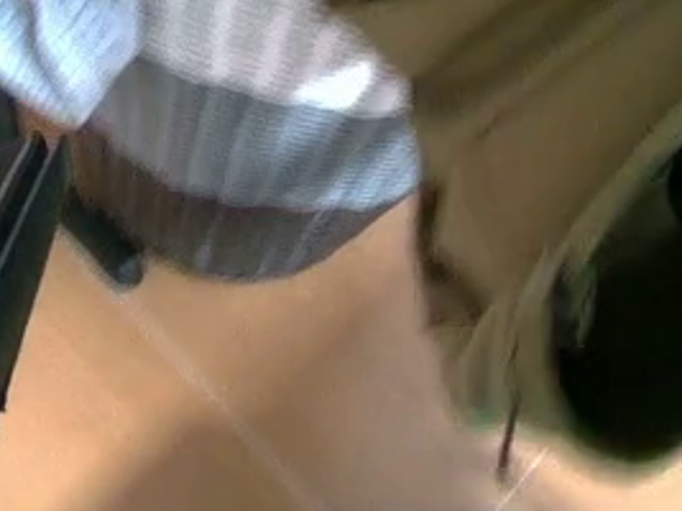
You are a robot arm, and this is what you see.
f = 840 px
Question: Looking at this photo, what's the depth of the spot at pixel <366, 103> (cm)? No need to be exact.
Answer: The depth is 64 centimetres.

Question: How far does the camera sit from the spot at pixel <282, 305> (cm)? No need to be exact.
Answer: 91 centimetres, roughly.

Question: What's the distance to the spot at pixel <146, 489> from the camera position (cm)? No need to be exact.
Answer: Roughly 79 centimetres.

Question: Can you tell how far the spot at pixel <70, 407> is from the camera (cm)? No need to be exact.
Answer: 81 centimetres from the camera.

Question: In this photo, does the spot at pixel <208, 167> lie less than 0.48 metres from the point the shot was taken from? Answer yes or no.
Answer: no

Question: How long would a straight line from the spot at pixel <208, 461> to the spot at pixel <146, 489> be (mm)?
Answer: Roughly 62 millimetres.

